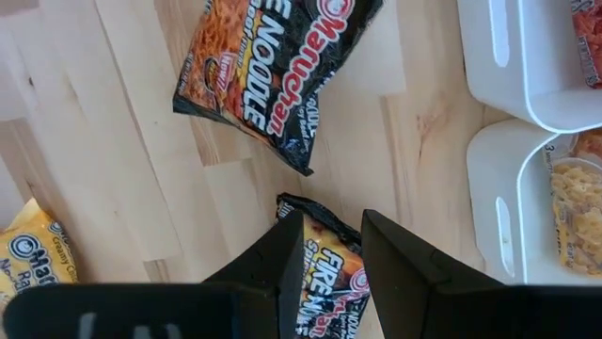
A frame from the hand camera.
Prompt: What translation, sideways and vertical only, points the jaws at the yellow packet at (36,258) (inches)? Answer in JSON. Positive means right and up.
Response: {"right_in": -9.6, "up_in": -4.2}

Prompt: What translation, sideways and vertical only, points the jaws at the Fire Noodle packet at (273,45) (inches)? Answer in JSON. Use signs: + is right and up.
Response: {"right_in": -1.2, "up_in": 2.4}

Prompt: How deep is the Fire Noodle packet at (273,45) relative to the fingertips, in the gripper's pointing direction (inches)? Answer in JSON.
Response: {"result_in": 4.0}

